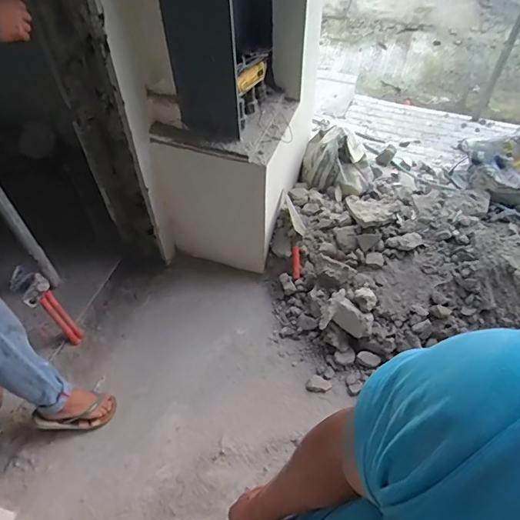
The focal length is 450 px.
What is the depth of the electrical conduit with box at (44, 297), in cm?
155.7
